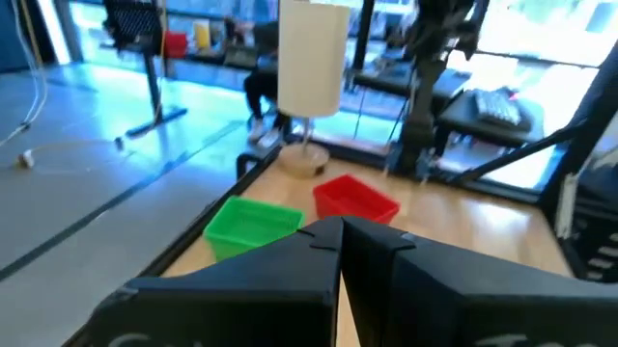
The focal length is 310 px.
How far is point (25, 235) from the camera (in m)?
1.72
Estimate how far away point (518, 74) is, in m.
2.31
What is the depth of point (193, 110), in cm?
349.7
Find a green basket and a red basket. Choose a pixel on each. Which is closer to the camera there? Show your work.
Green basket: pixel (249, 223), depth ≈ 63.2 cm
Red basket: pixel (346, 198), depth ≈ 71.6 cm
Comparison: 63.2 < 71.6
Closer: green basket
